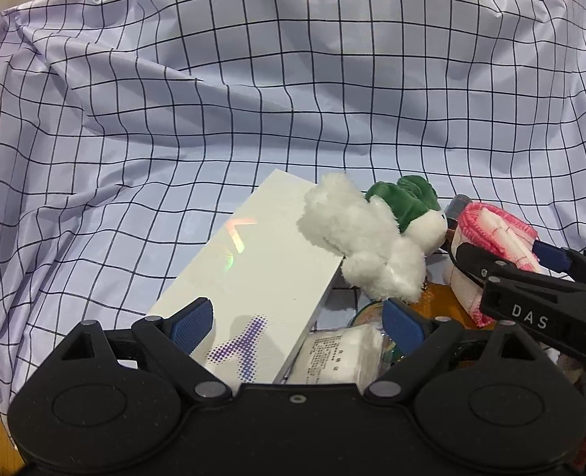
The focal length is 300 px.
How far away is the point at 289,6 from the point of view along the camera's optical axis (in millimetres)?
241

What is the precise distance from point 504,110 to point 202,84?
373mm

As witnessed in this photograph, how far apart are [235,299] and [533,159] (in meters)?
0.427

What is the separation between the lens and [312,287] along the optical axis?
0.194 metres

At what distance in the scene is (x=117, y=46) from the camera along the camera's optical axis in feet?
0.814

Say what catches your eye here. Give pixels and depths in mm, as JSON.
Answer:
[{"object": "plush toy", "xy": [368, 244], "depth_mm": 201}, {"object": "pale lilac cloth", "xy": [257, 113], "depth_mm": 308}, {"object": "box", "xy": [257, 276], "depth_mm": 196}]

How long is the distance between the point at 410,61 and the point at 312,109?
5.15 inches

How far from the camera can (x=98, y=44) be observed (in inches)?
9.19

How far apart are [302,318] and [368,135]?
26.2cm

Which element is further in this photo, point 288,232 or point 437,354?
point 288,232

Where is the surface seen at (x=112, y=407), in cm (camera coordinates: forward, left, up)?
(4.7, 3.9, -3.6)

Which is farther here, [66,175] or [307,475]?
[66,175]

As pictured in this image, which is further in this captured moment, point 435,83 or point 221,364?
point 435,83

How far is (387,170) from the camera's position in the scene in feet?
1.129

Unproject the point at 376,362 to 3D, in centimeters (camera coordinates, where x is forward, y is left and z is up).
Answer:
(16.7, -5.2, -7.7)

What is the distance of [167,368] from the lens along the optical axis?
0.066 meters

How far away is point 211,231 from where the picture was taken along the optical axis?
28.7cm

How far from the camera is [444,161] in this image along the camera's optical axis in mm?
348
